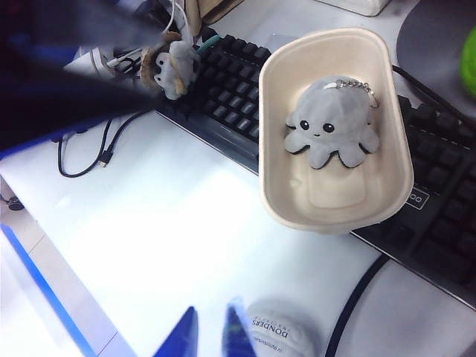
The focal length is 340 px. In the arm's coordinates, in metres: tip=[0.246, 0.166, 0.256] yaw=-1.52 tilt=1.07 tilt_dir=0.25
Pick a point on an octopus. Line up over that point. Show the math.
Octopus: at (331, 126)
Spot straight below the gripper: (325, 344)
Gap right in the picture ≈ 0.031 m
Gap up in the picture ≈ 0.157 m
Picture right, in the arm's axes = (cos(yaw), sin(yaw)) = (cos(-1.52), sin(-1.52)) = (0.051, -0.999)
Picture up, in the arm's axes = (-sin(yaw), cos(yaw)) = (0.999, 0.051)
Move = gap right × picture right + gap up × picture up = 0.031 × (0.051, -0.999) + 0.157 × (0.999, 0.051) = (0.158, -0.023) m
Goal = tip + move = (0.246, 0.166) + (0.158, -0.023) = (0.404, 0.143) m
Distance to move = √(0.158² + (-0.023)²) = 0.160 m
Already lined up (within 0.02 m)? 0.160 ≥ 0.02, so no
